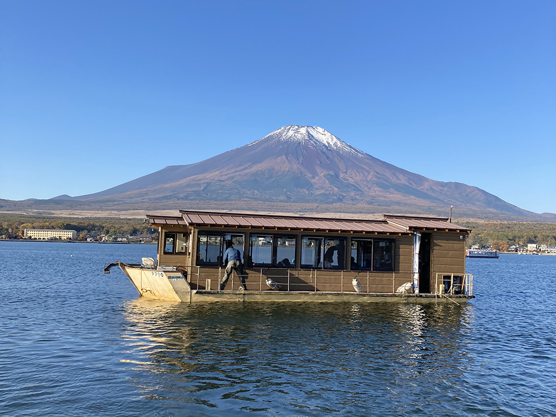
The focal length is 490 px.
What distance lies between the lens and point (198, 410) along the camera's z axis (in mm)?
9133

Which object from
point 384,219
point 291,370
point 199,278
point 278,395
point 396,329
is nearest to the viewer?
point 278,395

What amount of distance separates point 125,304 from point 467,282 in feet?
54.5

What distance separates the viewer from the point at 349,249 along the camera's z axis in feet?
71.9

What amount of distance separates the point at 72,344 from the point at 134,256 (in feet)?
216

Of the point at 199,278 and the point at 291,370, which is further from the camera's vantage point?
the point at 199,278

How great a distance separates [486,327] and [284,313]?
26.1ft

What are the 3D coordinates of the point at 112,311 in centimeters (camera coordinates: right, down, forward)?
(-668, 417, 1969)

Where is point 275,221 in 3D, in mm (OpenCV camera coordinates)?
(-114, 595, 22203)

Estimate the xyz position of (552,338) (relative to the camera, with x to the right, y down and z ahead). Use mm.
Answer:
(9900, 4695, 17547)

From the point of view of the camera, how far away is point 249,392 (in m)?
10.1

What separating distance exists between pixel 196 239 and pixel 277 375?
33.1ft

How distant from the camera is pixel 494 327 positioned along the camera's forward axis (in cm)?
1927

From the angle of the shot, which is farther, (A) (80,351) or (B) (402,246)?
(B) (402,246)

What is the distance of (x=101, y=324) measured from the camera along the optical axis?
54.7 ft

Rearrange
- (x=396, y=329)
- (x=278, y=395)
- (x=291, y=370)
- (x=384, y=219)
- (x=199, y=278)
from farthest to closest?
(x=384, y=219)
(x=199, y=278)
(x=396, y=329)
(x=291, y=370)
(x=278, y=395)

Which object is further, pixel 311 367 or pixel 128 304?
pixel 128 304

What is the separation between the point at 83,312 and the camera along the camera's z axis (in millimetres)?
19375

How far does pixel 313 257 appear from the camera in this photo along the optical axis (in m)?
21.7

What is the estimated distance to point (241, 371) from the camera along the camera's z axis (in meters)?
11.6

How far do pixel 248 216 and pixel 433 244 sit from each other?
28.7 feet

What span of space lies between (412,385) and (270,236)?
36.6ft

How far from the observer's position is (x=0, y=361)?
11.9 m
